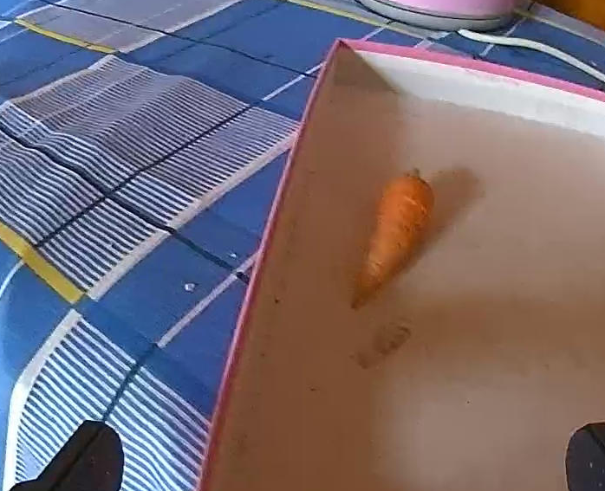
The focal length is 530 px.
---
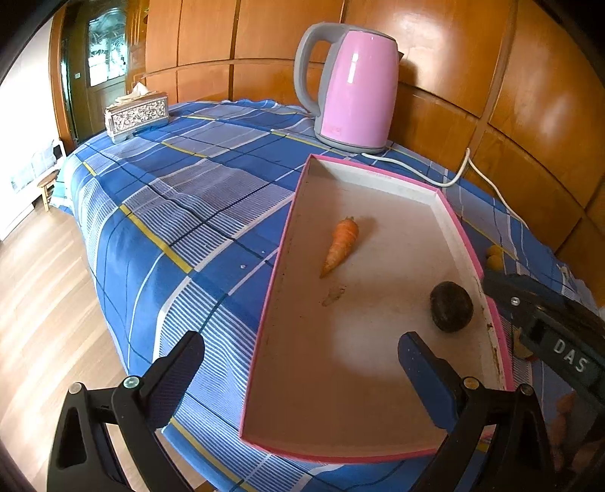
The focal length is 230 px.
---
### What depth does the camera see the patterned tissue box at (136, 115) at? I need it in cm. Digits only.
37.4

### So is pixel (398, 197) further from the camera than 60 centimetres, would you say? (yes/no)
no

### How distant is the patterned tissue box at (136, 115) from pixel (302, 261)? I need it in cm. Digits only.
57.1

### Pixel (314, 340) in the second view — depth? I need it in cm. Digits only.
14.7

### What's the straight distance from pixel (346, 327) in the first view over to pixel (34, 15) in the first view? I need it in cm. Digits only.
43.8

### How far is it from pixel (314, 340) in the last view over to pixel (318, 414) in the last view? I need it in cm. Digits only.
5.0

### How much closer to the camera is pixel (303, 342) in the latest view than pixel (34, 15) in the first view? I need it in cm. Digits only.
28.0

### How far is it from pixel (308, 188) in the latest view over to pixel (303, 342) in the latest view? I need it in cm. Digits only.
18.3

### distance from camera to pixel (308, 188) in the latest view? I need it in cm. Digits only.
26.3

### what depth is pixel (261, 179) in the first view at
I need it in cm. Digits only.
24.3

